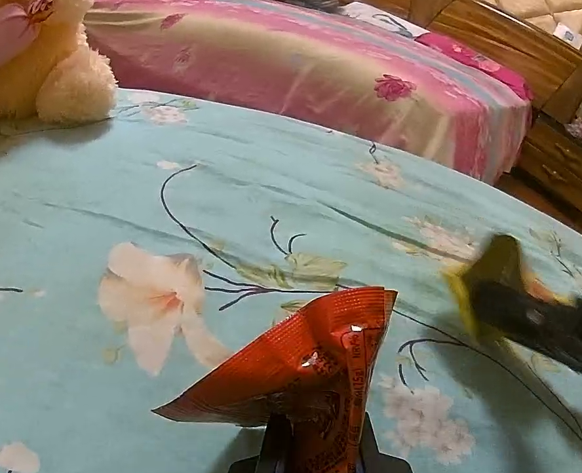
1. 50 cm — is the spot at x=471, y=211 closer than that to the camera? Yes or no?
yes
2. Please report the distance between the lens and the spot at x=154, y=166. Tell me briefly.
23.9 cm.
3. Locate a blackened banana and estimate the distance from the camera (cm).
I can't spot any blackened banana.
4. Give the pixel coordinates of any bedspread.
x=246, y=202
